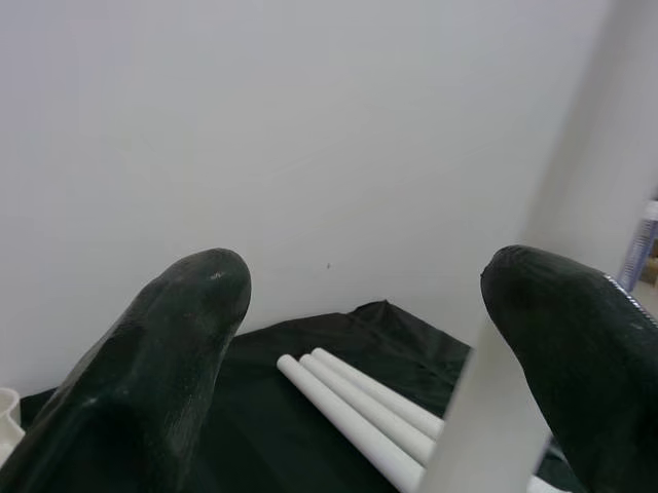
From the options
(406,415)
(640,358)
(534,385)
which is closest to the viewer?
(640,358)

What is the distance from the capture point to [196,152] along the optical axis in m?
0.51

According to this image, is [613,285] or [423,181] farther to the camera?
[423,181]

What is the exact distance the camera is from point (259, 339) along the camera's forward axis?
26.25 inches

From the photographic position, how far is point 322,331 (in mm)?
749

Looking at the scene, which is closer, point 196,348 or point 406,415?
point 196,348

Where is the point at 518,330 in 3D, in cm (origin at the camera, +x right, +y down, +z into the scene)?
(3.8, 1.9, 8.5)

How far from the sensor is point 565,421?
0.227 feet

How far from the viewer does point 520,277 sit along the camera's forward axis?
87 millimetres

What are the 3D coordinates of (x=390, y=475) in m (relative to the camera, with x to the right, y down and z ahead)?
(0.058, 0.252, 0.437)

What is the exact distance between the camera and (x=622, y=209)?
9.6 centimetres

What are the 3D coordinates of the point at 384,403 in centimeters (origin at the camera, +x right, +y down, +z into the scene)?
(6.4, 21.4, 54.1)

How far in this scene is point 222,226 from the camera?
56.6 cm

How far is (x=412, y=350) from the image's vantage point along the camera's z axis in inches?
29.66

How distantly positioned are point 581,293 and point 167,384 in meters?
0.07

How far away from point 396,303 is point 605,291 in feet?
2.81

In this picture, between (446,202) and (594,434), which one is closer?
(594,434)

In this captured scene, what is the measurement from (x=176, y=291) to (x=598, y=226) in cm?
9.5

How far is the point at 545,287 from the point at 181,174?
0.49m

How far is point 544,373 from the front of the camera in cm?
7.5

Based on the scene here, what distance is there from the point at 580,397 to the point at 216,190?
20.65 inches

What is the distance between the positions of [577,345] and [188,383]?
0.06 m

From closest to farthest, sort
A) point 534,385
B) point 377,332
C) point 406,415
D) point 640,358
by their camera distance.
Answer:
point 640,358
point 534,385
point 406,415
point 377,332
